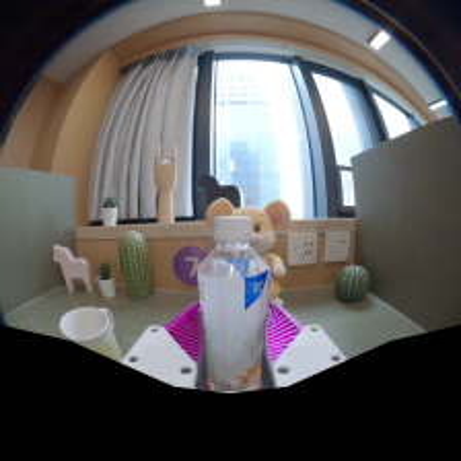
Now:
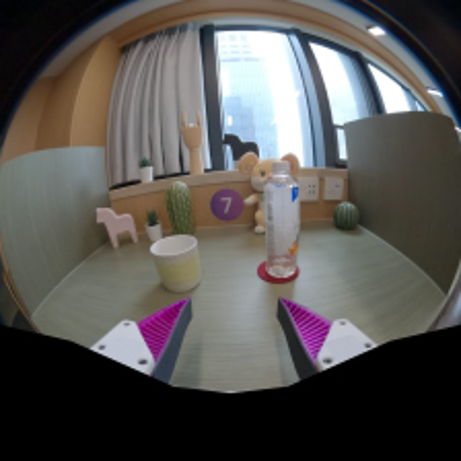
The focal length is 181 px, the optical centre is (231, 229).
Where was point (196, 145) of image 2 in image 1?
[167, 186]
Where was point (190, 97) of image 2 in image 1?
[176, 131]
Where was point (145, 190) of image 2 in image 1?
[106, 234]
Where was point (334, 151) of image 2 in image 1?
[337, 197]
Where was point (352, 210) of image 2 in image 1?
[360, 277]
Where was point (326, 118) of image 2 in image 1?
[328, 158]
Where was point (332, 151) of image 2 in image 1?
[335, 197]
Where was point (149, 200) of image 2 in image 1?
[108, 248]
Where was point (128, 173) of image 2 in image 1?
[102, 211]
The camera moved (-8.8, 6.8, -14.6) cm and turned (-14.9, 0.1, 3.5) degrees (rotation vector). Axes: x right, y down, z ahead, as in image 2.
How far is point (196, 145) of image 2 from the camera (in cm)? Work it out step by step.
Match in image 1: (167, 186)
Lens distortion: too large to triangulate
Depth ~ 65.4 cm
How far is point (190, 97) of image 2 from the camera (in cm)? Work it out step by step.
Match in image 1: (176, 131)
Lens distortion: too large to triangulate
Depth ~ 77.9 cm
